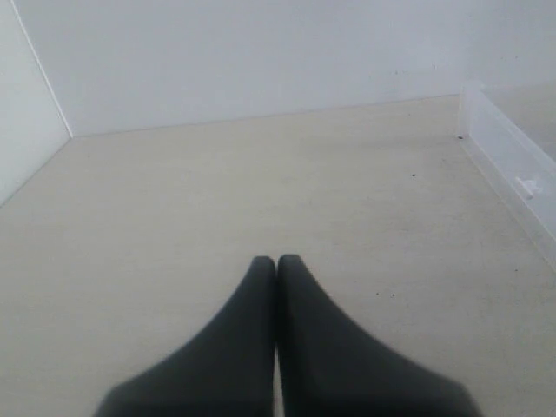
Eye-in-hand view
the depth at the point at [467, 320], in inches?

10.4 inches

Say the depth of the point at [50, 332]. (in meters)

0.306 meters

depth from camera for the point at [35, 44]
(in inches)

21.1 inches

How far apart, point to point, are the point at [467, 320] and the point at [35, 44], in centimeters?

55.9 centimeters

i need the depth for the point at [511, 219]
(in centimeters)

33.7 centimeters

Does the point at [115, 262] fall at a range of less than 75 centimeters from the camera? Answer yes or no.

yes

